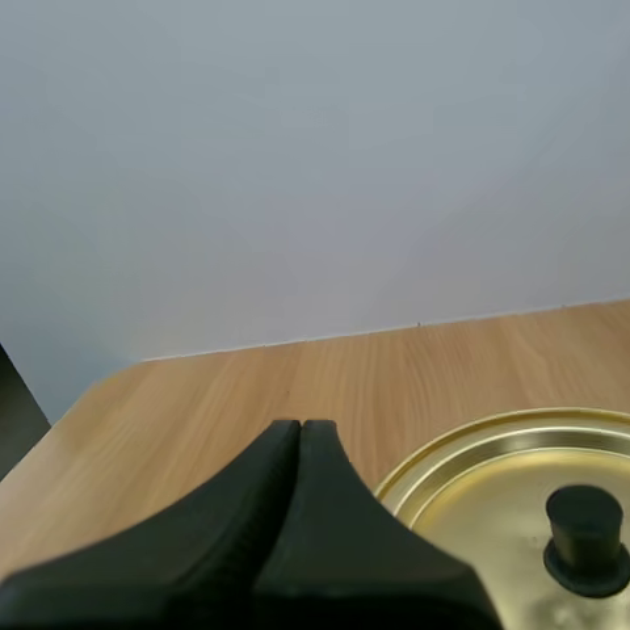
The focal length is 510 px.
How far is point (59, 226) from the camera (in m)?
0.473
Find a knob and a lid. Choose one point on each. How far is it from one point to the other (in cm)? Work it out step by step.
Knob: pixel (584, 537), depth ~ 15.6 cm
Lid: pixel (508, 507), depth ~ 21.0 cm
Offset in the image plane ~ 1.4 cm
Depth offset = 21.0 - 15.6 = 5.4 cm
Total distance = sqrt(offset in the image plane**2 + depth offset**2) = sqrt(1.4**2 + 5.4**2) = 5.6 cm
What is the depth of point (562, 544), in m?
0.164
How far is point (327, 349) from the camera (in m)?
0.495
